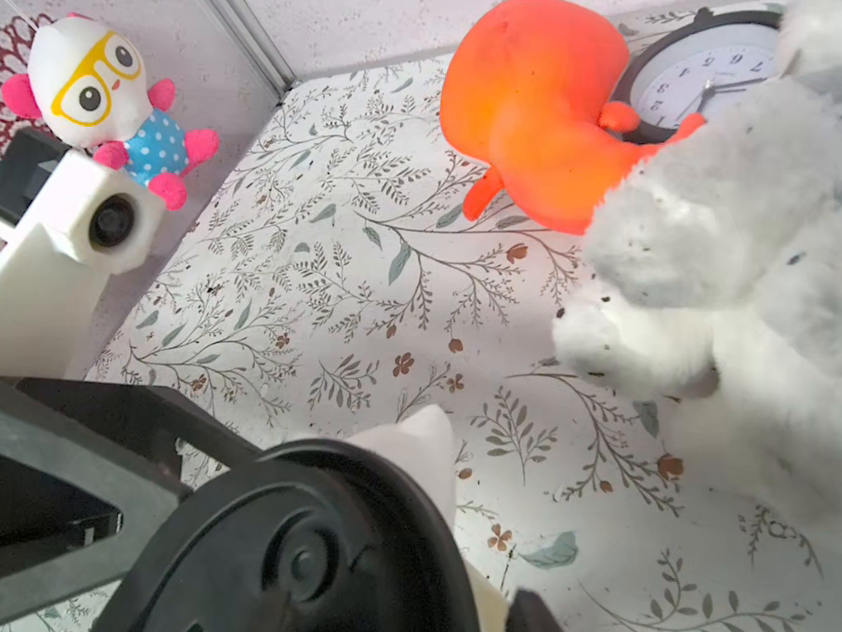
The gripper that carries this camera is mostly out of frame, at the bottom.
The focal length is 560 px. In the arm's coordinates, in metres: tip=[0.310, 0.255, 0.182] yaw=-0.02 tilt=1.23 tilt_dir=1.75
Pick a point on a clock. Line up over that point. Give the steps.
Clock: at (710, 58)
Where the gripper would land: (410, 628)
Error right in the image ≈ 0.134 m
Error up in the image ≈ 0.317 m
Image right, in the arm's axes = (cos(yaw), sin(yaw)) = (cos(-0.02), sin(-0.02)) = (1.000, -0.020)
Image up, in the arm's axes = (-sin(yaw), cos(yaw)) = (0.020, 1.000)
Move = error right × image right + error up × image up = 0.134 × (1.000, -0.020) + 0.317 × (0.020, 1.000) = (0.140, 0.314) m
Target = tip + move = (0.310, 0.255) + (0.140, 0.314) = (0.450, 0.569) m
Distance to move = √(0.140² + 0.314²) = 0.344 m
Lined up already (within 0.02 m)? 0.344 ≥ 0.02, so no
